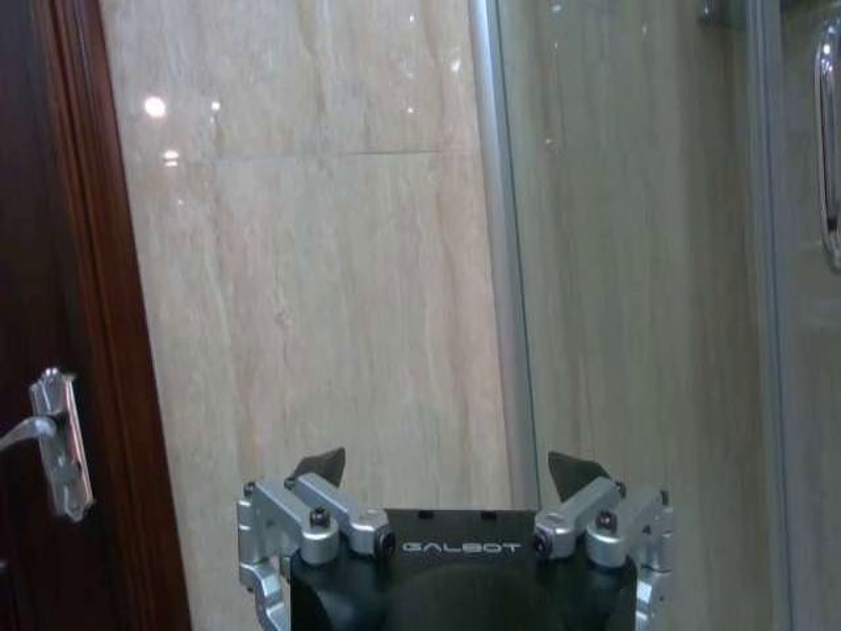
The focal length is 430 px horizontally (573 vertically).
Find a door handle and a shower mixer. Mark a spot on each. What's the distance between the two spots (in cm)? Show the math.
Door handle: at (50, 426), depth ≈ 53.4 cm
Shower mixer: at (585, 564), depth ≈ 12.4 cm
Gap across the image ≈ 51.8 cm
Depth gap = 53.4 - 12.4 = 41.0 cm
Straight-line distance = √(gap across the image² + depth gap²) = √(51.8² + 41.0²) = 66.1 cm
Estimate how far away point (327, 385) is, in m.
0.610
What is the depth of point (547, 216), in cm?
66.4
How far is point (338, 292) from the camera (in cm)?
61.6
